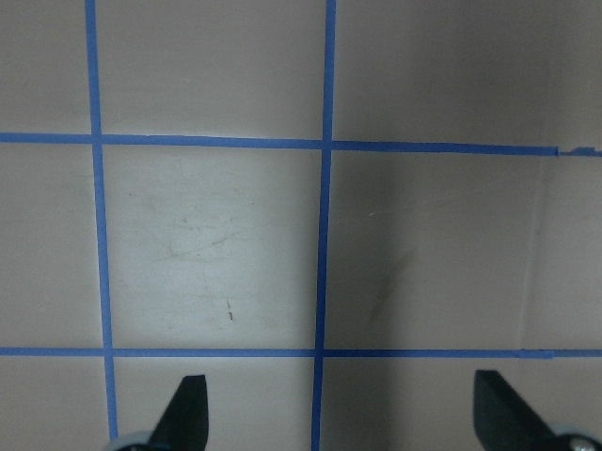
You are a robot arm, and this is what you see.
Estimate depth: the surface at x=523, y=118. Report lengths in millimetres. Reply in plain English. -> The range from the camera to the surface at x=523, y=118 is 472 mm.
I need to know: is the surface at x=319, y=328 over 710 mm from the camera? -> No.
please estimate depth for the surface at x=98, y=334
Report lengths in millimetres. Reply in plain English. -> The camera depth at the surface at x=98, y=334 is 497 mm.
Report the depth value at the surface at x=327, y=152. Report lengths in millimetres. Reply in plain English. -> Relative to the camera, the surface at x=327, y=152 sits at a depth of 471 mm.
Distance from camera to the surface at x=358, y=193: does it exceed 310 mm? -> Yes.
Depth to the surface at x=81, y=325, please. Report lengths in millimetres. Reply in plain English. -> The distance from the camera to the surface at x=81, y=325 is 494 mm.
